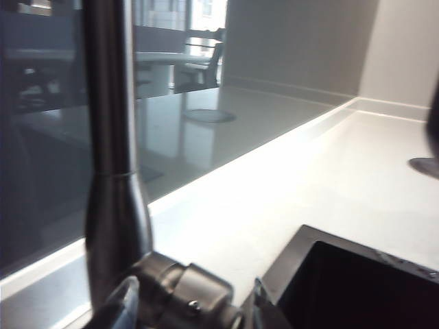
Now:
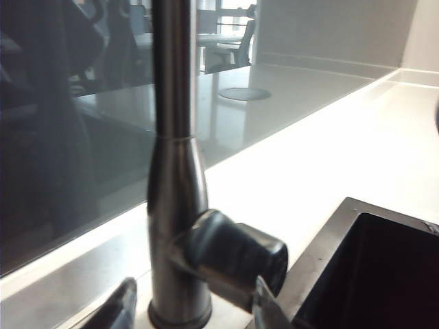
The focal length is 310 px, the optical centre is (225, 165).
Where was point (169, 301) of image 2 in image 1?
out of view
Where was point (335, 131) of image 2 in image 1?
[297, 155]
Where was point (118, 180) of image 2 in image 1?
[62, 211]
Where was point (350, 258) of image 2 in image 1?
[305, 286]
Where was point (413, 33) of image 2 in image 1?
[371, 64]
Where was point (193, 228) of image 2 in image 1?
[135, 266]
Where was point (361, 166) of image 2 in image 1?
[318, 191]
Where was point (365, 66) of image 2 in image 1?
[325, 94]
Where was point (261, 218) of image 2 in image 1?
[218, 247]
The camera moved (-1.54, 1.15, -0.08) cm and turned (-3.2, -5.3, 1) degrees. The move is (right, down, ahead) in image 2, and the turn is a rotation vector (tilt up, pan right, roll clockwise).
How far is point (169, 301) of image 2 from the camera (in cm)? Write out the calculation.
In image 1: out of view, so can't triangulate
Depth by eye ~ 21.3 cm
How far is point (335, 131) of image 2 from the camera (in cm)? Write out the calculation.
In image 1: (297, 155)
Lens distortion: small
With the camera's turn undone = (297, 155) rotated by (3.2, 5.3, -1) degrees = (328, 136)
Shift in x = 328 - 335 = -7 px, too small to triangulate
Depth by eye ~ 66.6 cm
